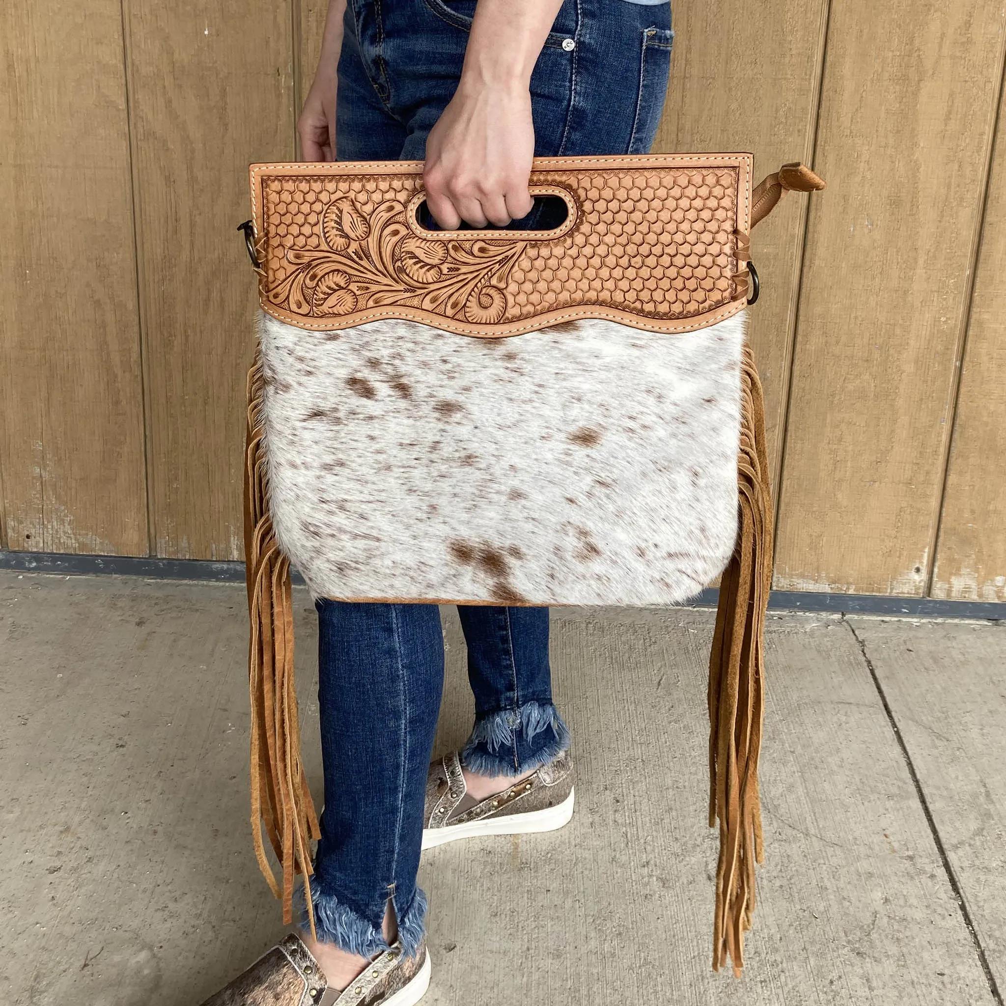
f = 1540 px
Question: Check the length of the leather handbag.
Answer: About 0.63 metres

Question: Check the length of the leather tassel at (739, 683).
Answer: About 0.49 metres

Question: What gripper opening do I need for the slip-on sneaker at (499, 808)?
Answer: About 0.09 metres

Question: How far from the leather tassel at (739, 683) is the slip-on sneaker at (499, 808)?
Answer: About 0.38 metres

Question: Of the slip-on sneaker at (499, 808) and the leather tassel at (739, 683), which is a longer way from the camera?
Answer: The slip-on sneaker

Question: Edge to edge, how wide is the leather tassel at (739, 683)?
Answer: About 0.04 metres

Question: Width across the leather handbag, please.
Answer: About 0.38 metres

